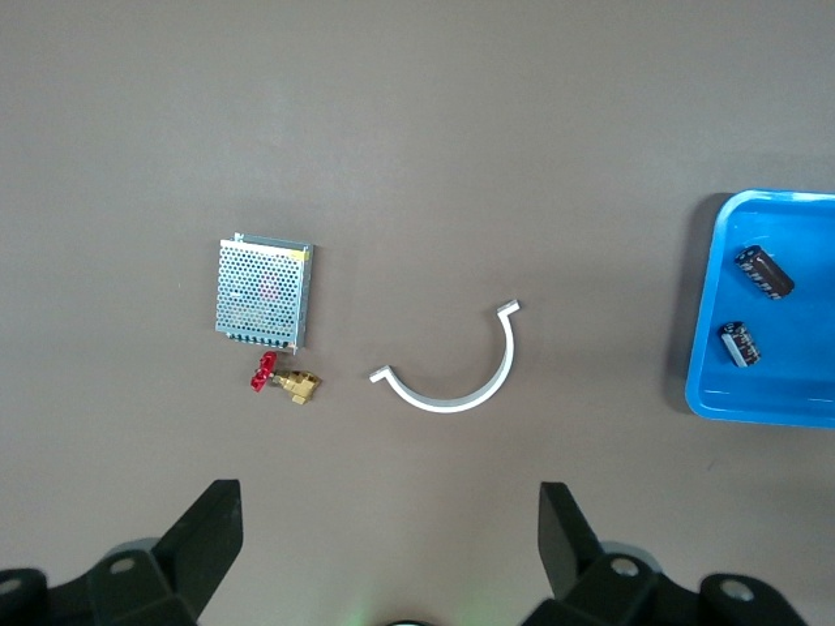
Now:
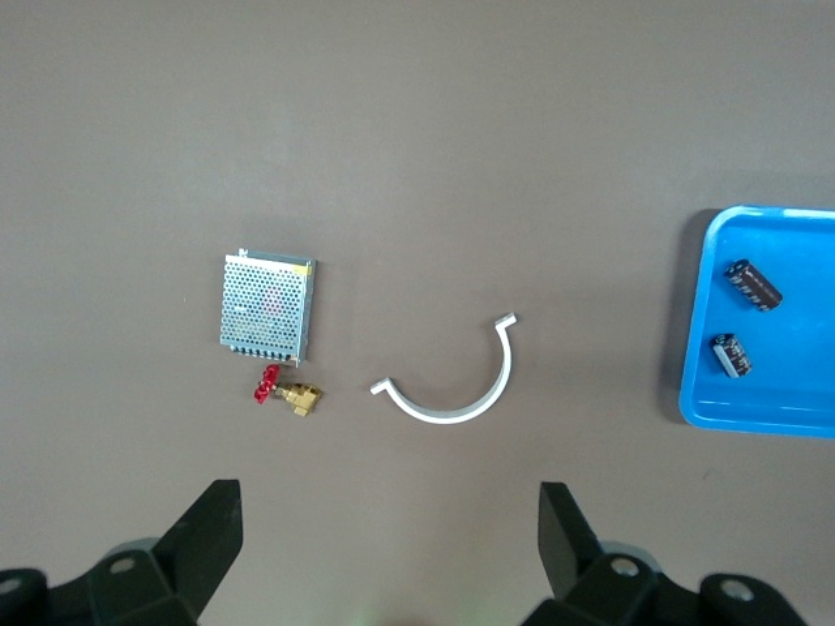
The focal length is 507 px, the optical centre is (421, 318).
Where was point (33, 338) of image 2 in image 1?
[25, 324]
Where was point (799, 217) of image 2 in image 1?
[813, 201]
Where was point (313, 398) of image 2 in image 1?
[311, 386]
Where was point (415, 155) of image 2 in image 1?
[416, 136]
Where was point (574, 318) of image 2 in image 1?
[579, 306]
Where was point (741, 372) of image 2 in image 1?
[750, 361]
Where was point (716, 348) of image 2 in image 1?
[725, 337]
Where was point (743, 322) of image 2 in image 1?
[752, 310]
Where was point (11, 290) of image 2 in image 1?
[1, 274]
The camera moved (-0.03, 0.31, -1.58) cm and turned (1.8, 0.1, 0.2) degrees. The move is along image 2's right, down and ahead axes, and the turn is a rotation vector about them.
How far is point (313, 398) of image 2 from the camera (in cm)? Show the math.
Match in image 1: (311, 386)
Lens distortion: small
Without the rotation = (311, 386) rotated by (-1.8, -0.1, -0.2) degrees = (310, 403)
Shift in y = 403 - 398 = 5 px, too small to triangulate
Estimated depth ≈ 63.6 cm
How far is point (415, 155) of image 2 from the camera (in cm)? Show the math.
Match in image 1: (416, 136)
Lens distortion: small
Without the rotation = (416, 136) rotated by (-1.8, -0.1, -0.2) degrees = (415, 154)
Shift in y = 154 - 155 = -1 px, too small to triangulate
Estimated depth ≈ 59.8 cm
